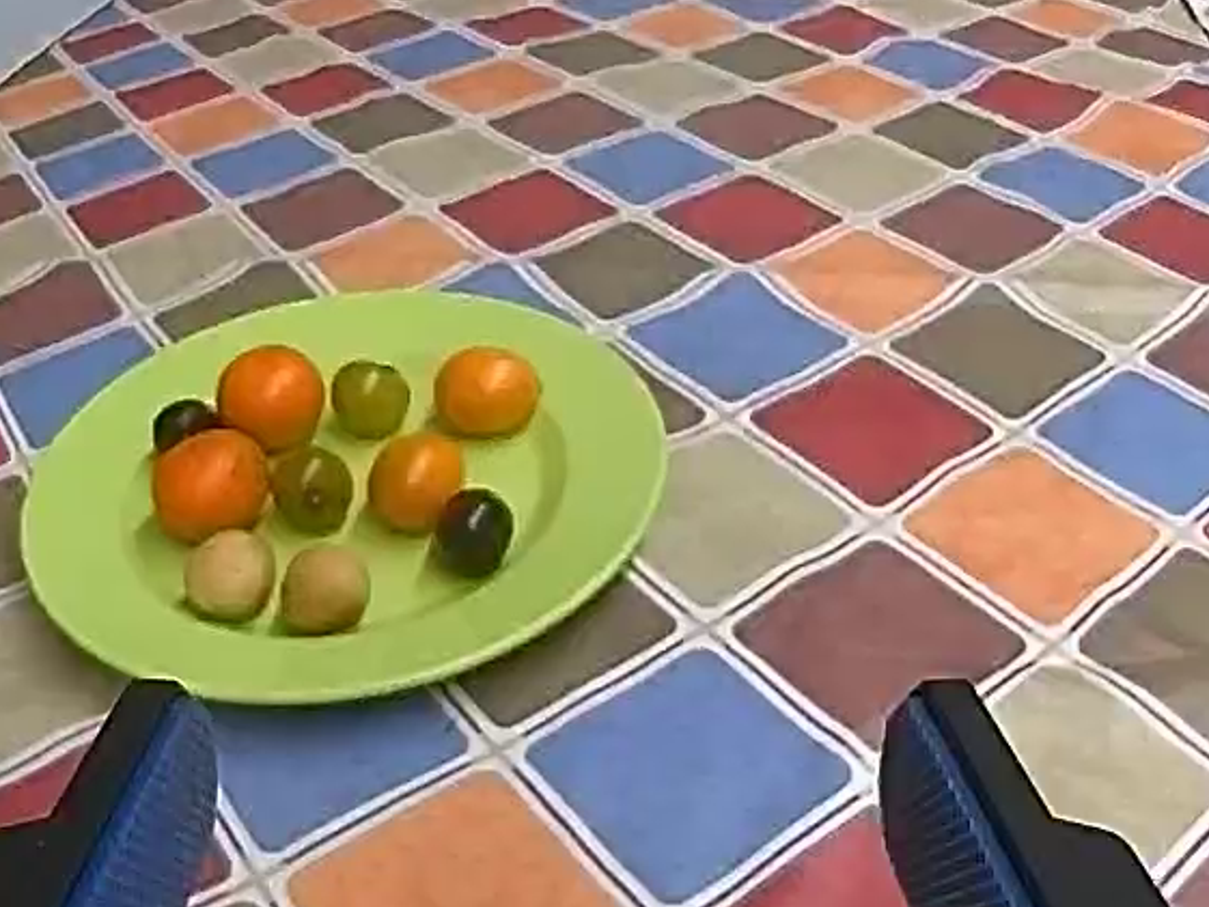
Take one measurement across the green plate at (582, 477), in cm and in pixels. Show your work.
True span ≈ 21.6 cm
Edges: (29, 576), (660, 418)
Span in the image = √((660 - 29)² + (576 - 418)²) = 650 px
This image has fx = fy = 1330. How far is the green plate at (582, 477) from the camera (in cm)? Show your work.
Distance from the camera = focal length · true span / span in the image = 1330 · 21.6 / 650 = 44.2 cm
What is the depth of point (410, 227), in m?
0.63
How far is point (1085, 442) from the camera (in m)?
0.45
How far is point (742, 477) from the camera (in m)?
0.45
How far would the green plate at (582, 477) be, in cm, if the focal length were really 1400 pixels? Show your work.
Distance from the camera = focal length · true span / span in the image = 1400 · 21.6 / 650 = 46.5 cm
